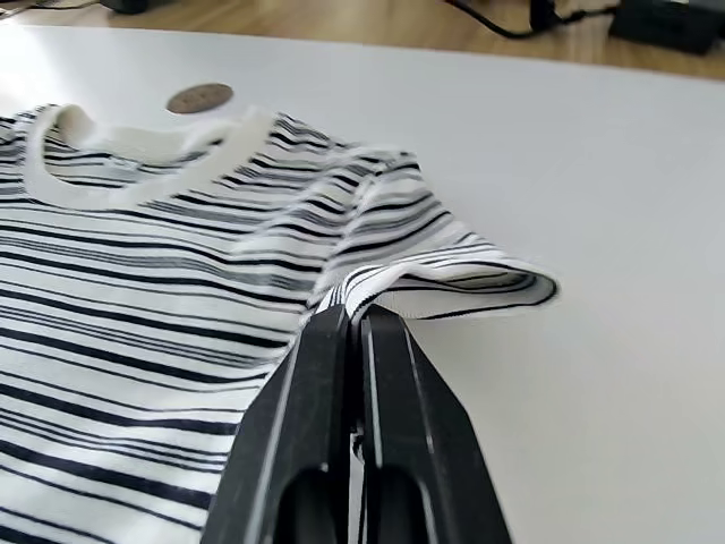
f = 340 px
How far is pixel 42,464 from where the picture was taken? I need it in centimetres. Tell me briefly.
About 10.9 centimetres from the camera.
Going by depth from the camera, is pixel 36,444 the nearer one relative to pixel 352,178? (yes/no)
Yes.
Pixel 273,270 from pixel 352,178, distance? I need it in centimetres. Tell me briefly.
Around 6.7 centimetres, point to point.
What is the direct line distance between pixel 42,464 and pixel 118,461? I need it in centimetres. Tell me briefly.
My estimate is 2.7 centimetres.
Depth to pixel 118,461, please. I need it in centimetres. Tell me briefly.
I'd say 10.8 centimetres.
Give me the depth of pixel 273,270. I need it in centimetres. Tell me briefly.
14.8 centimetres.
